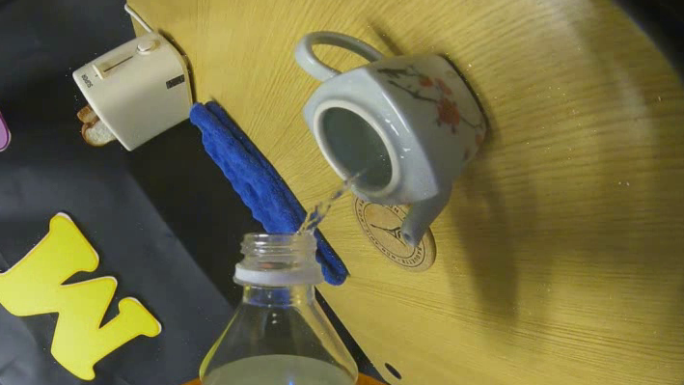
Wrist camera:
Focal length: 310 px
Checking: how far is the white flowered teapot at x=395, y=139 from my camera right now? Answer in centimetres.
roughly 9.5 centimetres
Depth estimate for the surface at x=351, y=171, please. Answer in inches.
roughly 4.8 inches
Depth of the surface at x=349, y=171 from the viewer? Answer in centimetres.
roughly 12.3 centimetres
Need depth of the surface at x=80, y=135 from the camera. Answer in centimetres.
roughly 45.5 centimetres
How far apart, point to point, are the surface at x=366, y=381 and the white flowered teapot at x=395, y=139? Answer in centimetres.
roughly 11.0 centimetres
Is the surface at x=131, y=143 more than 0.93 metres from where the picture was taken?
no
